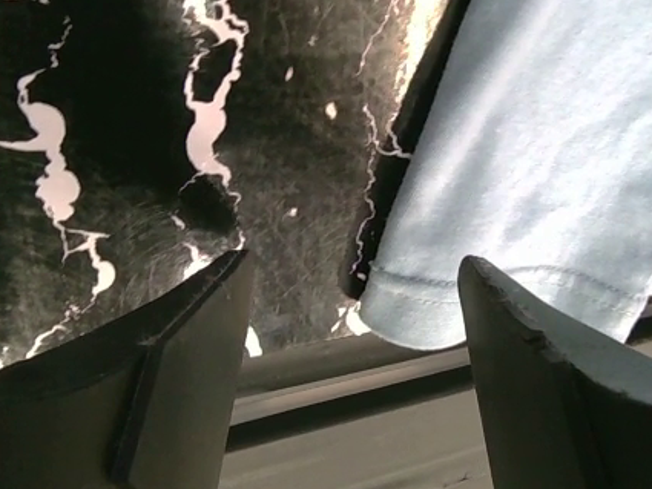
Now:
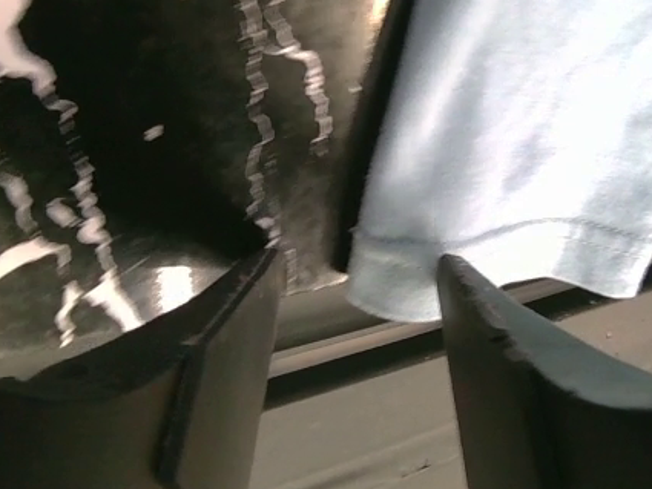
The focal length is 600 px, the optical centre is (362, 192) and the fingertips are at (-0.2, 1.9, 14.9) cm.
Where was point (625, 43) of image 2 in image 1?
[621, 119]
